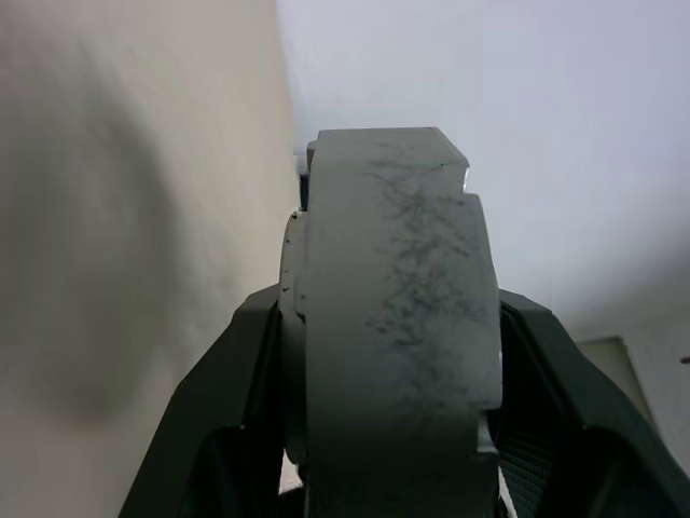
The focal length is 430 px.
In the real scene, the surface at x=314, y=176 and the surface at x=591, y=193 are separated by 101.8 centimeters, point to point.
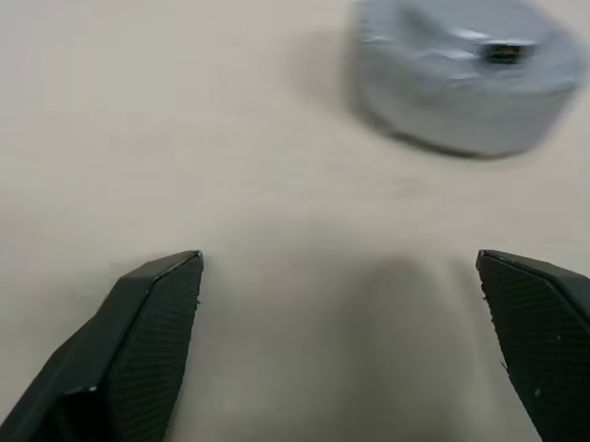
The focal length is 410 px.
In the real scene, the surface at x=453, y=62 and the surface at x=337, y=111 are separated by 4.1 centimeters, point to point.
